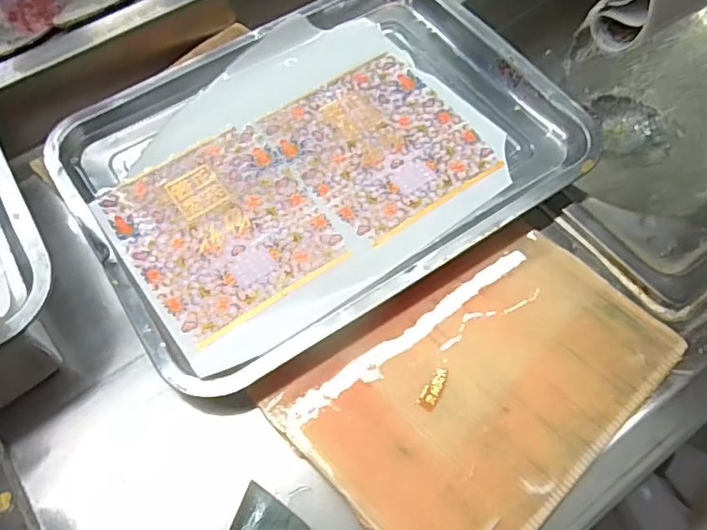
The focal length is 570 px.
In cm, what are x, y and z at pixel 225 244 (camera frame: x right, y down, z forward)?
(-9.0, -1.4, 39.7)

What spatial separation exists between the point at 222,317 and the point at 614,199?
0.42 m

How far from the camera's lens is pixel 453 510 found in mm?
312

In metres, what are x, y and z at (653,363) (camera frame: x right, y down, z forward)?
(0.185, 0.061, 0.361)

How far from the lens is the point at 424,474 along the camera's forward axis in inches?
12.68

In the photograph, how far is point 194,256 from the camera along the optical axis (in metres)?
0.39

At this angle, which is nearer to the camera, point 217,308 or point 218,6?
point 217,308

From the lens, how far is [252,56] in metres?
0.48

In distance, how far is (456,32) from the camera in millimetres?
496

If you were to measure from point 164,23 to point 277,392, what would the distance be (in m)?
0.34

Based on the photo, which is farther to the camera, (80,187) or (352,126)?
(352,126)

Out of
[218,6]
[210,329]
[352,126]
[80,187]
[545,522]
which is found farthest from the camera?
[218,6]

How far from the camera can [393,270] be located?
0.38 m

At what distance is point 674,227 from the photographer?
1.384 feet

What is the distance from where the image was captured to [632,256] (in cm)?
40.3

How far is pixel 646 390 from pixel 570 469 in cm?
7.2

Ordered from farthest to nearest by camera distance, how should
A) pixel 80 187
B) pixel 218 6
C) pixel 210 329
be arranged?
pixel 218 6
pixel 80 187
pixel 210 329

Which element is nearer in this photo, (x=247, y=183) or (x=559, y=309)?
(x=559, y=309)

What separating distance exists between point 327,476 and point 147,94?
1.061 ft

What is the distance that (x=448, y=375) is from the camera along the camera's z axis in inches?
13.91

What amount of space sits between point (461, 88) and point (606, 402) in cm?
26.5

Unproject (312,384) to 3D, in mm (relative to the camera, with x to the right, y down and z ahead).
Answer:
(-25, 73, 350)

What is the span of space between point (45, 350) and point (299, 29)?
32.3cm
